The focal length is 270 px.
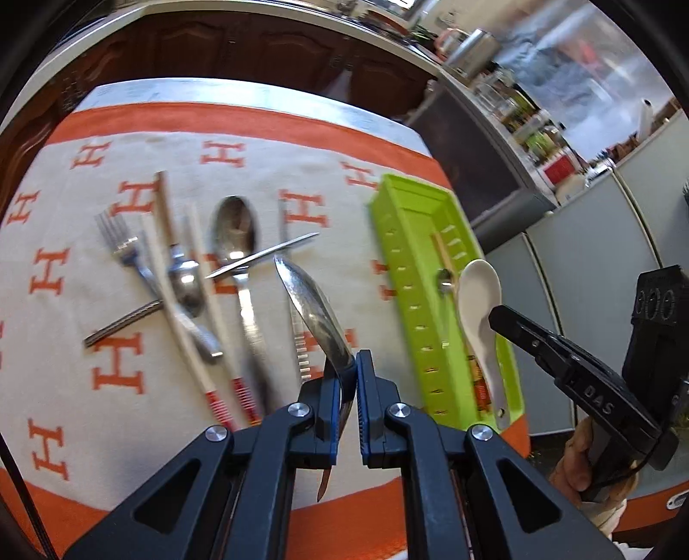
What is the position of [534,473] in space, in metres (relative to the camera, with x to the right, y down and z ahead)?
(0.052, 0.050, 0.045)

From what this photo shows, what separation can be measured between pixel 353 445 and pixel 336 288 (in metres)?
0.139

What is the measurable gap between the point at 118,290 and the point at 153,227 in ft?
0.211

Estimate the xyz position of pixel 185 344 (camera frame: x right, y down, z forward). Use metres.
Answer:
(-0.113, 0.037, 0.164)

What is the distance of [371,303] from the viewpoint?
25.2cm

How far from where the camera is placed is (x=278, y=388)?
0.185 metres

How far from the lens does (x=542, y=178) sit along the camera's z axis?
61.9 centimetres

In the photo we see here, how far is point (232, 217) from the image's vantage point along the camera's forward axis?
7.75 inches

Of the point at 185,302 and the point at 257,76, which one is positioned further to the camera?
the point at 257,76

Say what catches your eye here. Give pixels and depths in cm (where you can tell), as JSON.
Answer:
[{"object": "large steel spoon", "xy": [312, 308], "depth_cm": 9.7}, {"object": "twisted metal rod", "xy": [121, 323], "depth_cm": 14.3}, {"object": "fork", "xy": [125, 250], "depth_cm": 16.4}, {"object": "green tray", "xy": [414, 276], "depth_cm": 24.2}, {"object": "orange-and-cream H-patterned cloth", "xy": [108, 379]}]

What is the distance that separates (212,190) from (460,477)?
0.908 feet

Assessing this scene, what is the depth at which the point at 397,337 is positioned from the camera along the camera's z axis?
25.0cm

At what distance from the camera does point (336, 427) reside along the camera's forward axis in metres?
0.078

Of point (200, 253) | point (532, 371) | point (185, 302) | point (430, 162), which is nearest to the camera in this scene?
point (185, 302)

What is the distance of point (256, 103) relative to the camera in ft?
1.011

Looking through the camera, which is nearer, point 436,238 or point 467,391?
point 467,391

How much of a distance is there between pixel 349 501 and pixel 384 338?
15.2 centimetres

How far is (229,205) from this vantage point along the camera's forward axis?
0.197 m
